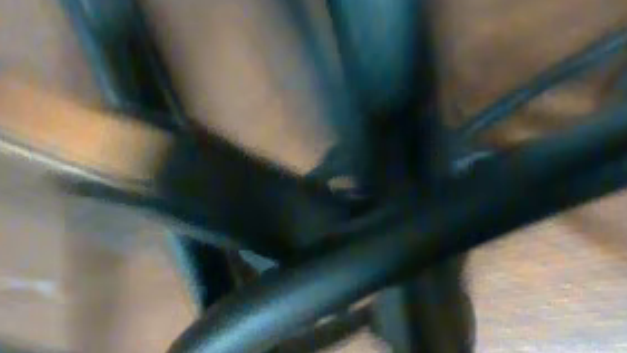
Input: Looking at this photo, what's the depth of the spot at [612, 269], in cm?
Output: The depth is 20 centimeters.
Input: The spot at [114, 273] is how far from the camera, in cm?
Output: Close to 78 centimeters.
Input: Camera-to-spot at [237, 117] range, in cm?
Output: 44 centimeters from the camera.
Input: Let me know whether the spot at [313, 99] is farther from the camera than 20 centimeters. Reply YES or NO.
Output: YES
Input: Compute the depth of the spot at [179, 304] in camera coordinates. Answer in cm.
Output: 58 centimeters or so.
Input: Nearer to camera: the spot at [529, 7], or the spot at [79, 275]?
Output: That's the spot at [529, 7].
